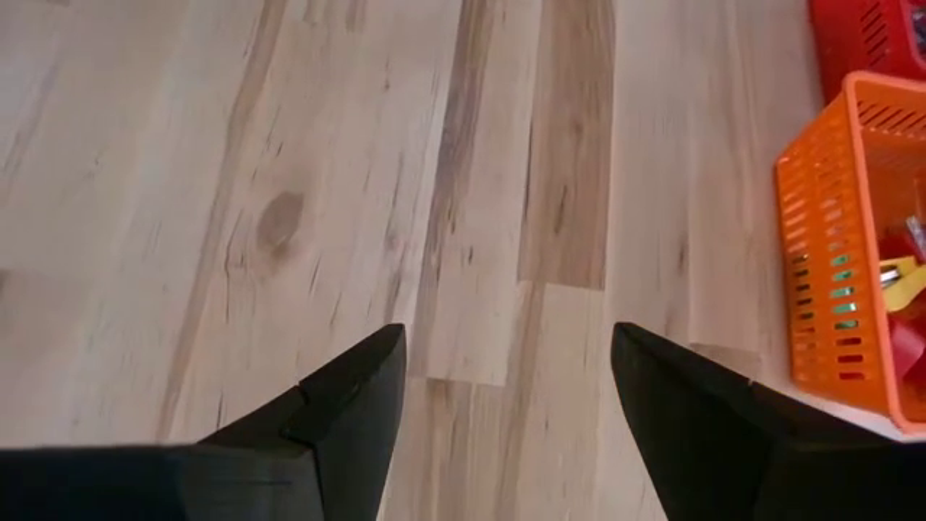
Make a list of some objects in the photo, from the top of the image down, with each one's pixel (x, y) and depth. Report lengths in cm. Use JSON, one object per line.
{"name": "red object", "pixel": [850, 35], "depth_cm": 25.8}
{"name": "orange plastic basket", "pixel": [857, 171], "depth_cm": 19.7}
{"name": "red object", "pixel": [896, 245], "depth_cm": 24.4}

